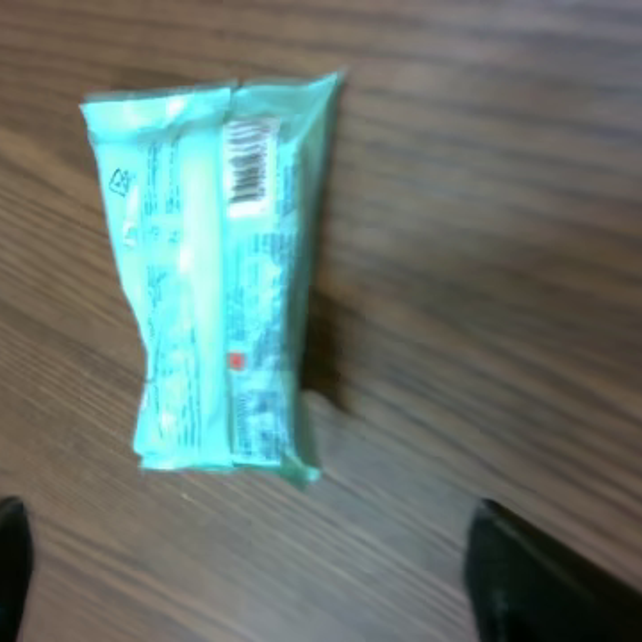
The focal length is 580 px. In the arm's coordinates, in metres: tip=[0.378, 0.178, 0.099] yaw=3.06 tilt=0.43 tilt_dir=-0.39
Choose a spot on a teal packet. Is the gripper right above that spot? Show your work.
Teal packet: at (209, 152)
Where the gripper would land: (378, 337)
Error right in the picture ≈ -0.047 m
Error up in the picture ≈ 0.057 m
Picture right, in the arm's axes = (cos(yaw), sin(yaw)) = (cos(3.06), sin(3.06)) = (-0.997, 0.082)
Picture up, in the arm's axes = (-sin(yaw), cos(yaw)) = (-0.082, -0.997)
Move = error right × picture right + error up × picture up = -0.047 × (-0.997, 0.082) + 0.057 × (-0.082, -0.997) = (0.042, -0.061) m
Target = tip + move = (0.378, 0.178) + (0.042, -0.061) = (0.420, 0.117) m
Length of the move = √(0.042² + (-0.061)²) = 0.074 m
Lined up (within 0.02 m)? 0.074 ≥ 0.02, so no
